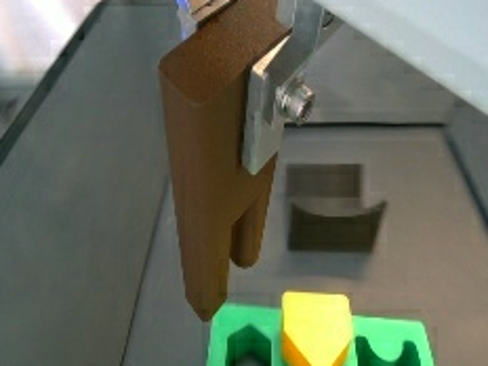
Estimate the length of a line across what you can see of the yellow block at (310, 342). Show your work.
Real size ≈ 5.8 cm
Edge pixels: (282, 342), (348, 342)
Size in pixels = 348 - 282 = 66 px
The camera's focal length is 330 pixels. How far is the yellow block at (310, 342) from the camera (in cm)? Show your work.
Distance from the camera = focal length × real size / size in pixels = 330 × 5.8 / 66 = 29.0 cm
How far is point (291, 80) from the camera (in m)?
0.12
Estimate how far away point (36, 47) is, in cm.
84.9
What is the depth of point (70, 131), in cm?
47.1
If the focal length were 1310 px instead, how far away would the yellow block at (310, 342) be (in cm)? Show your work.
Distance from the camera = focal length × real size / size in pixels = 1310 × 5.8 / 66 = 115.1 cm
